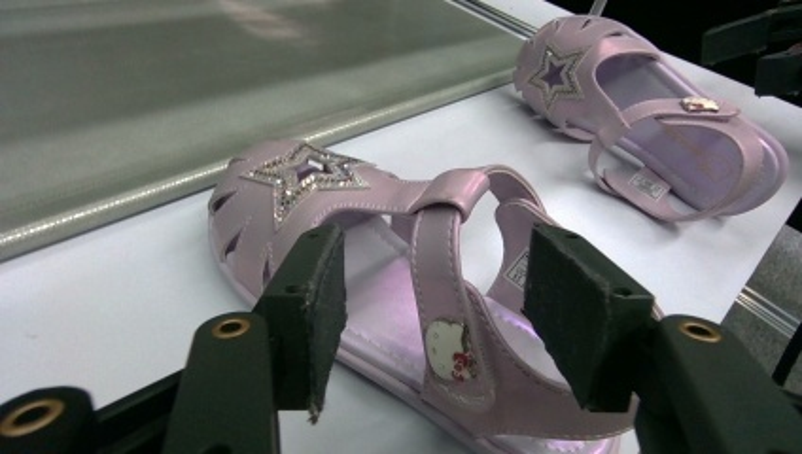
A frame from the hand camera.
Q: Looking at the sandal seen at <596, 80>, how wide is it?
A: Around 7.7 centimetres
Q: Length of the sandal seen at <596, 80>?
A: Around 16.4 centimetres
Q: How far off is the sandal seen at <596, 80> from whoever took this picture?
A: Around 25.9 centimetres
